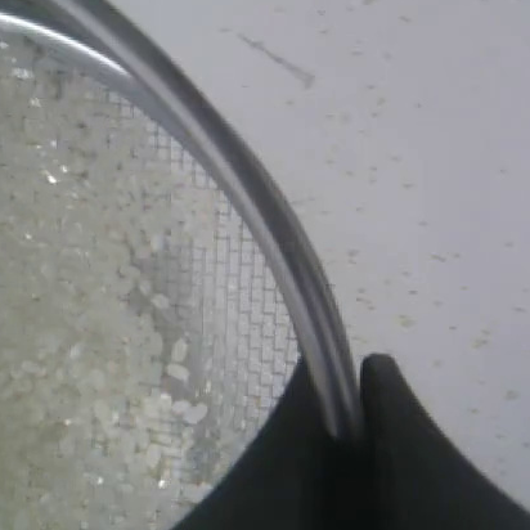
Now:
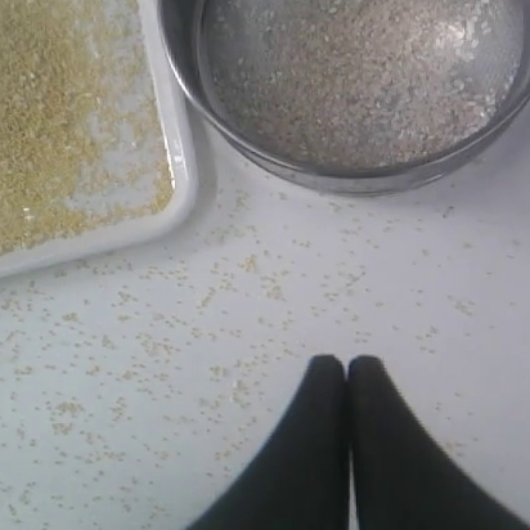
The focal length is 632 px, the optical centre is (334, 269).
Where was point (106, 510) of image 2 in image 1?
out of view
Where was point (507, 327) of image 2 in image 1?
out of view
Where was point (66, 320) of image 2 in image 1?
out of view
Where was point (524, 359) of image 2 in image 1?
out of view
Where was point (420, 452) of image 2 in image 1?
on the gripper
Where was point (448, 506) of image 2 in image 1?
on the gripper
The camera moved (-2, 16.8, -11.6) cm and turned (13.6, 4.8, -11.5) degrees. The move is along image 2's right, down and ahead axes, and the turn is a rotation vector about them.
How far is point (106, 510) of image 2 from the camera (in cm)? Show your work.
Same point in image 1: out of view, so can't triangulate
Estimated depth ~ 31.6 cm
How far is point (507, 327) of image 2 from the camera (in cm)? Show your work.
Same point in image 1: out of view, so can't triangulate
Estimated depth ~ 31.9 cm
